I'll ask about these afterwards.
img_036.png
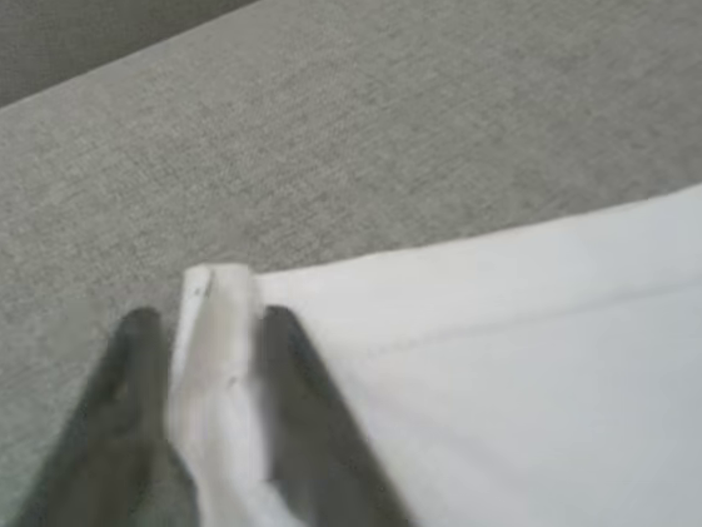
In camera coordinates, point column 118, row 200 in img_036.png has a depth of eleven centimetres.
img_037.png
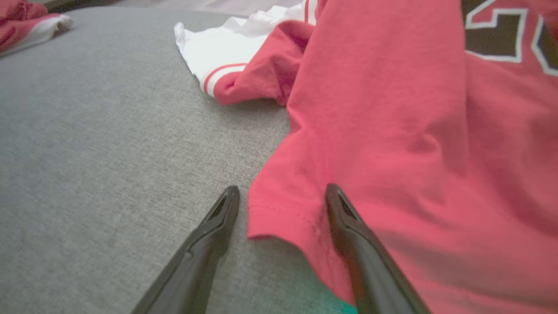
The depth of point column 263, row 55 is twelve centimetres.
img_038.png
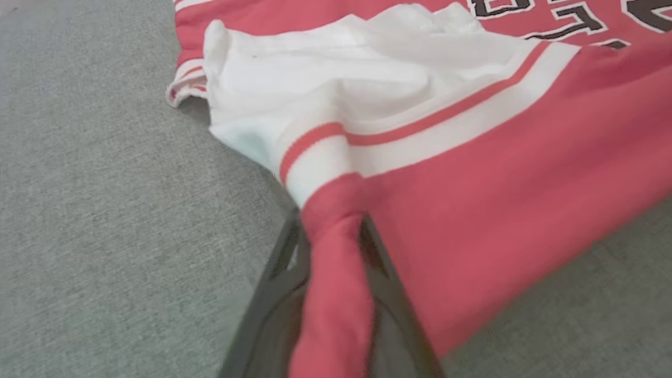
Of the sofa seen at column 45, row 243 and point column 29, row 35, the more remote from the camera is point column 29, row 35.
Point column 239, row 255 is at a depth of fourteen centimetres.
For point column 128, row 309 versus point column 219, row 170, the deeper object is point column 219, row 170.
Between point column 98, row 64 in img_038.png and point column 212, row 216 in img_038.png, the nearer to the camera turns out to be point column 212, row 216 in img_038.png.
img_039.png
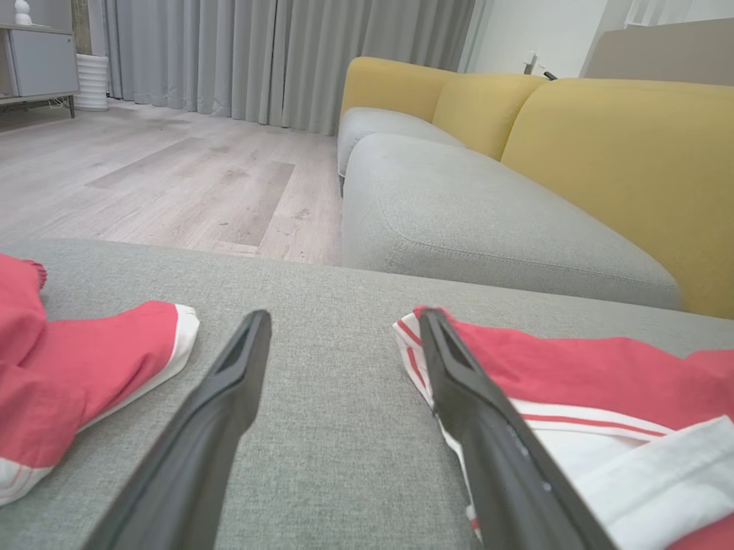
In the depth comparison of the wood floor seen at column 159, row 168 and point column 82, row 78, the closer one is the wood floor seen at column 159, row 168.
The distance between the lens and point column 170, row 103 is three hundred twenty-two centimetres.
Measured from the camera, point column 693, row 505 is sixteen centimetres away.
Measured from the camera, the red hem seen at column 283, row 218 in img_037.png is eight centimetres away.
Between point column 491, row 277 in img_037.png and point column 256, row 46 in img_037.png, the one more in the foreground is point column 491, row 277 in img_037.png.
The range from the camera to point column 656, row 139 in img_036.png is fourteen centimetres.
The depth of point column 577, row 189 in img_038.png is thirteen centimetres.
